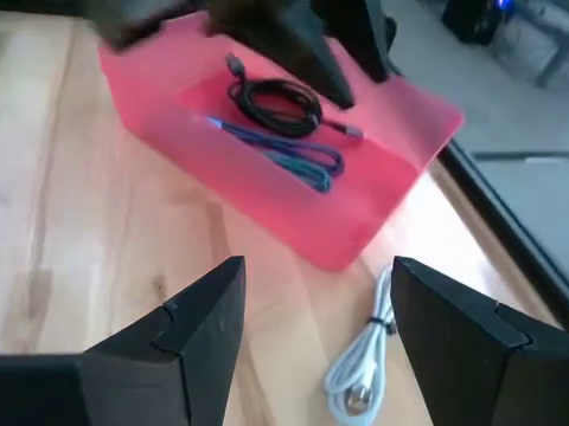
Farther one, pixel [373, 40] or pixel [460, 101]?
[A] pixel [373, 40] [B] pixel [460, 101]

B

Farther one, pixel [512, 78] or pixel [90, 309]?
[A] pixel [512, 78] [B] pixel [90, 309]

A

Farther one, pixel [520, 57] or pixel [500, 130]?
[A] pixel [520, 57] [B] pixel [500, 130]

A

